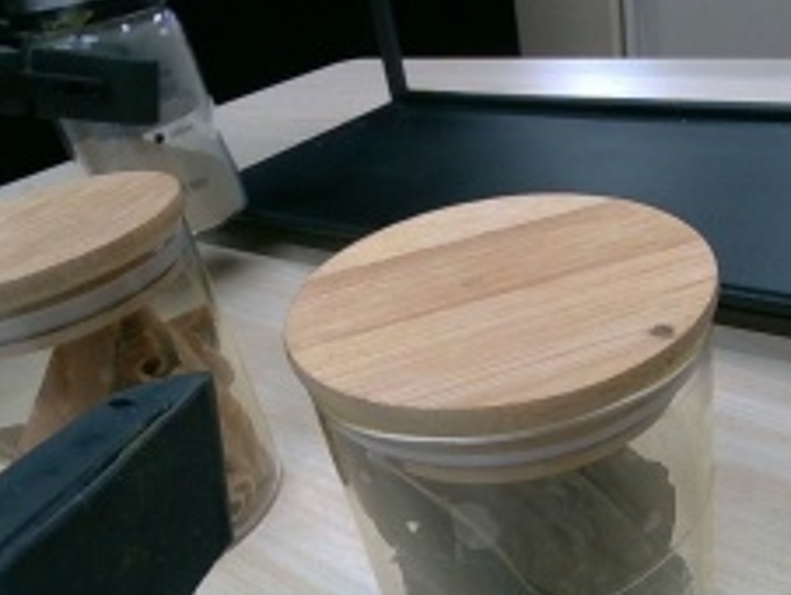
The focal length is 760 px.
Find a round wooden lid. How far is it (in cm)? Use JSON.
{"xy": [512, 309], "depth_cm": 12.9}
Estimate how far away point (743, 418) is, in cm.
22.9
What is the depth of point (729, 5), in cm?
167.5
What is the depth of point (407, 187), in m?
0.414
